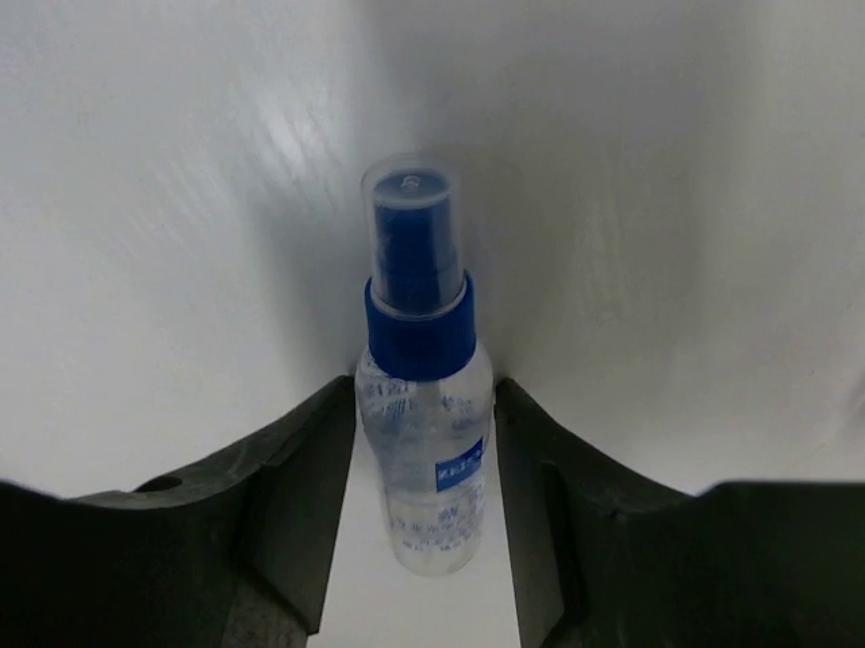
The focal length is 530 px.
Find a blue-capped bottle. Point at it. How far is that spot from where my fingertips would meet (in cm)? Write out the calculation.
Where the fingertips would meet: at (423, 388), depth ≈ 14.9 cm
Blue-capped bottle: at (425, 370), depth ≈ 11.3 cm
Ahead = object depth - fingertip depth = 11.3 - 14.9 = -3.6 cm
Right of the fingertips ≈ 0.2 cm
Down from the fingertips ≈ -0.8 cm
Distance = √(ahead² + right² + down²) = √((-3.6)² + 0.2² + (-0.8)²) = 3.7 cm
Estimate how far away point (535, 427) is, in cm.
10.4
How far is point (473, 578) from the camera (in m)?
0.242
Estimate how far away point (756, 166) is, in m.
0.099
